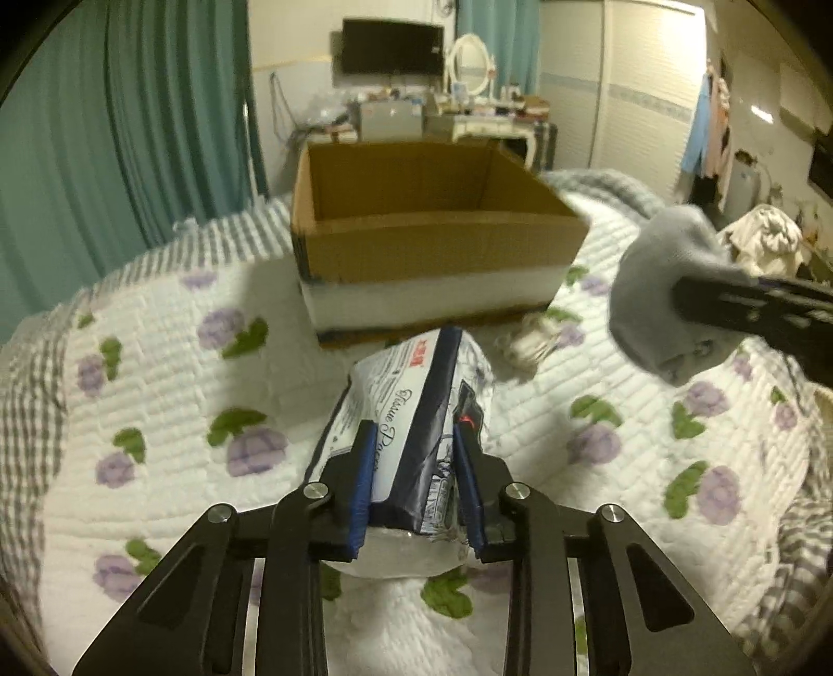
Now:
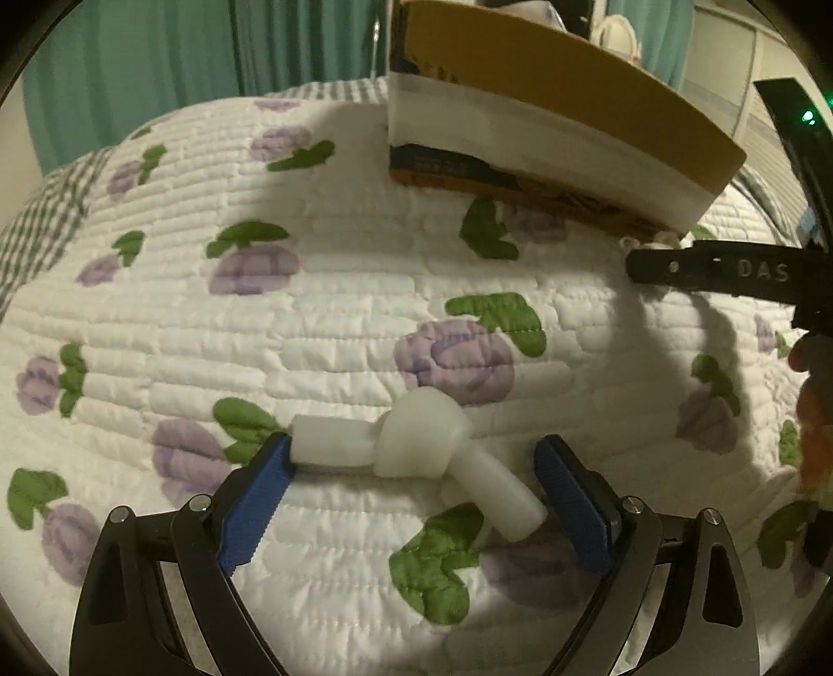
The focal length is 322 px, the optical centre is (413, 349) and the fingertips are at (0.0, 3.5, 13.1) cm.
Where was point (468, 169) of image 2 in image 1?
[375, 330]
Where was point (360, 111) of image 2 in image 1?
[270, 269]
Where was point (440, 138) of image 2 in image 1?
[349, 322]
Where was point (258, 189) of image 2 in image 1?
[223, 379]
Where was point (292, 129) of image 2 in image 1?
[225, 310]
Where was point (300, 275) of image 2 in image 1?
[290, 447]
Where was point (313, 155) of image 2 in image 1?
[254, 337]
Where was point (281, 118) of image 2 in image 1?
[210, 296]
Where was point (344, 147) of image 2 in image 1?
[273, 321]
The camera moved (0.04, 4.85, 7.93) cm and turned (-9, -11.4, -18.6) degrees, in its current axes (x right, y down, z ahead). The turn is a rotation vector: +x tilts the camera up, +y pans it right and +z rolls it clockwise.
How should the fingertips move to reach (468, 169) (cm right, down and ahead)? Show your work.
Same point in image 1: (375, 330)
Lens distortion: too large to triangulate
Depth ≈ 15.6 cm
Right of the camera ≈ 3.1 cm
Down from the camera ≈ -10.0 cm
Offset = (right, down, depth) - fingertips = (3.1, -10.0, 15.6) - (0.0, 3.5, 13.1) = (3.1, -13.5, 2.5) cm
Between the fingers? no
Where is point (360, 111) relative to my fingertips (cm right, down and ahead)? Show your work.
Same point in image 1: (270, 269)
Lens distortion: too large to triangulate
Depth ≈ 22.0 cm
Right of the camera ≈ -4.6 cm
Down from the camera ≈ -20.8 cm
Offset = (right, down, depth) - fingertips = (-4.6, -20.8, 22.0) - (0.0, 3.5, 13.1) = (-4.6, -24.3, 8.9) cm
Between the fingers? no
